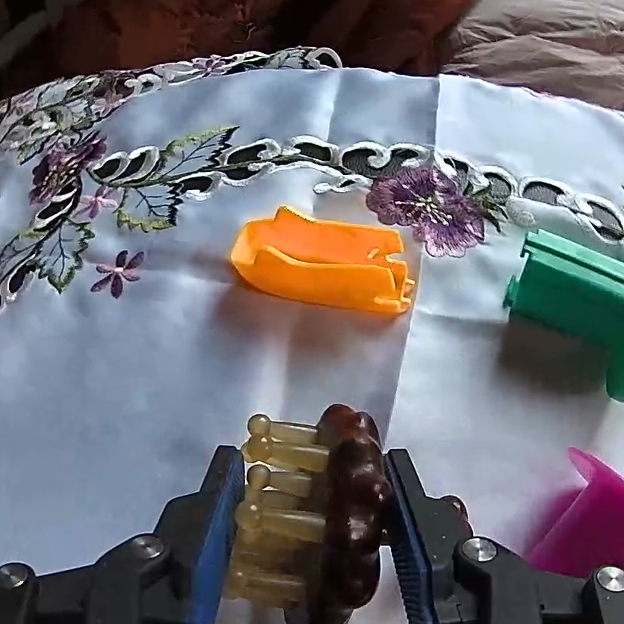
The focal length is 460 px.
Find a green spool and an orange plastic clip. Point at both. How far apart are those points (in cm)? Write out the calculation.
Green spool: at (585, 303), depth ≈ 15.0 cm
Orange plastic clip: at (324, 267), depth ≈ 16.7 cm
Difference in the image plane ≈ 9.9 cm
Depth difference = 16.7 - 15.0 = 1.7 cm
Distance = sqrt(difference in the image plane^2 + depth difference^2) = sqrt(9.9^2 + 1.7^2) = 10.0 cm
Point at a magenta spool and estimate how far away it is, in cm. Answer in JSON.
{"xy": [607, 527], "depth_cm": 10.3}
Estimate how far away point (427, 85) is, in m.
0.263
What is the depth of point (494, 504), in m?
0.140
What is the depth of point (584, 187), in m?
0.212
